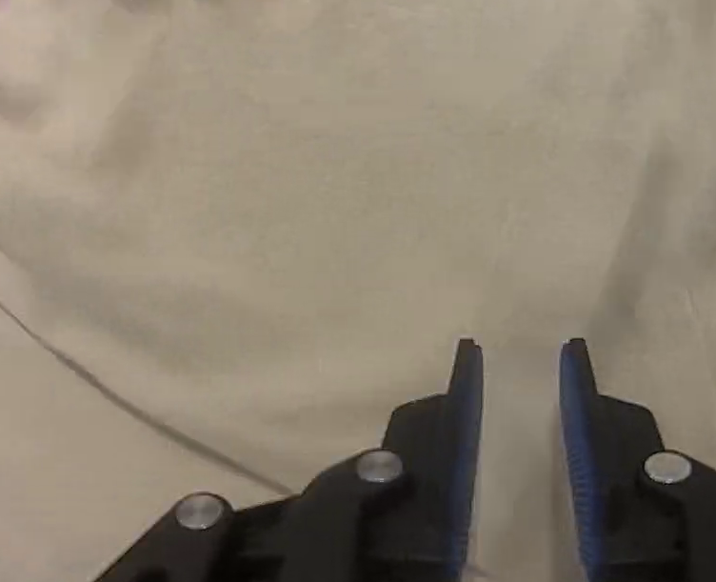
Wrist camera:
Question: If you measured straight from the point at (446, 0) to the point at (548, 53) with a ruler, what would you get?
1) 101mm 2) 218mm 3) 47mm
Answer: 3

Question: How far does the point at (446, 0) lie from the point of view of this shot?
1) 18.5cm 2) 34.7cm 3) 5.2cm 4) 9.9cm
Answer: 1

